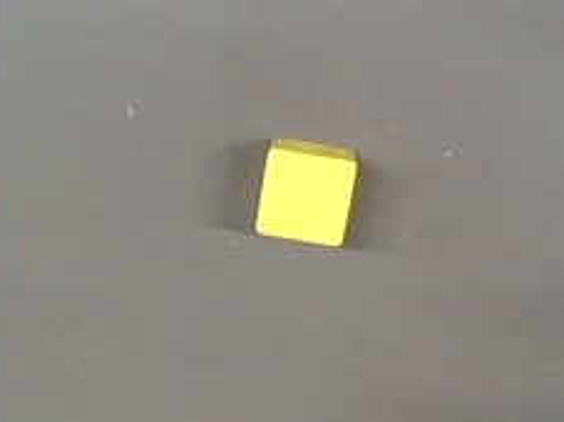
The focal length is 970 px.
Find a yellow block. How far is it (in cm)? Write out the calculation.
Pixel: (309, 182)
Endpoints: (298, 238), (315, 146)
Size in the image = sqrt((315 - 298)^2 + (238 - 146)^2) = 94 px
Real size ≈ 5.3 cm
Distance = focal length * real size / size in the image = 970 * 5.3 / 94 = 54.7 cm
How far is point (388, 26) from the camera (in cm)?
56.2
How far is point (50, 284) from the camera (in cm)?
60.5
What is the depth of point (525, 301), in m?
0.598
